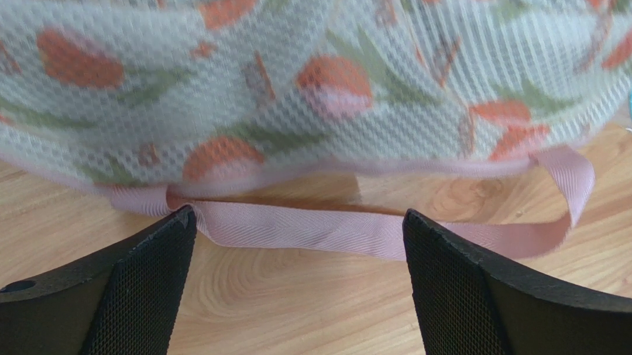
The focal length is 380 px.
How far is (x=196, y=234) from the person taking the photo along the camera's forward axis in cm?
16.3

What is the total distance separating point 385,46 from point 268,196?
0.080 metres

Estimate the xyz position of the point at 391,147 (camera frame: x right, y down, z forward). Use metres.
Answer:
(0.028, -0.011, 0.144)

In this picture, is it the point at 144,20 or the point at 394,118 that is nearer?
the point at 144,20

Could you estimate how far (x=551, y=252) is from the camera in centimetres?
21.5

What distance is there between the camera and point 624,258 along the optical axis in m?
0.230

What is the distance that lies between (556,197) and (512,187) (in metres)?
0.030

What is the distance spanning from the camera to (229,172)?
139mm

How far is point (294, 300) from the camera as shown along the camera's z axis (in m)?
0.182

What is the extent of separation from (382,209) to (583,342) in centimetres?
12.5

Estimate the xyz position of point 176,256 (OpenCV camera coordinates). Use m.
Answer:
(-0.047, 0.027, 0.126)

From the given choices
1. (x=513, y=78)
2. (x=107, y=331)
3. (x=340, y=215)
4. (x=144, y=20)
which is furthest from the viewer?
(x=340, y=215)

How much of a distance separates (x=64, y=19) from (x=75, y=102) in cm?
2.5

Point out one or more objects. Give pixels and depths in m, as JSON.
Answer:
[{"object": "bag", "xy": [289, 71], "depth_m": 0.119}]

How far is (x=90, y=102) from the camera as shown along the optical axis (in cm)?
11.3

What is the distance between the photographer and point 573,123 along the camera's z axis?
162 millimetres

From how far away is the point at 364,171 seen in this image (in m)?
0.153

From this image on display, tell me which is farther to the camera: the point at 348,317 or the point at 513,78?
the point at 348,317
